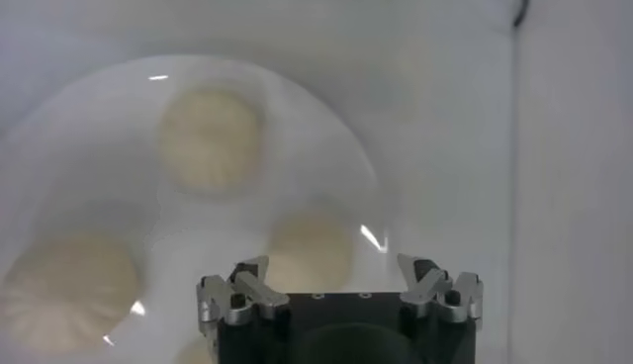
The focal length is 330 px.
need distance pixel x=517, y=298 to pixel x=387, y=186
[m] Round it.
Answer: about 0.21m
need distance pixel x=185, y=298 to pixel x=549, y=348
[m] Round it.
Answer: about 0.37m
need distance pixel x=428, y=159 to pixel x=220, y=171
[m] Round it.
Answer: about 0.22m
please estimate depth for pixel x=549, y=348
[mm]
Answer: about 345mm
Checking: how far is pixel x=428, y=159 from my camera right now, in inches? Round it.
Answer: about 14in
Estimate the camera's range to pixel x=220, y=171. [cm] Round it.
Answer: about 28cm
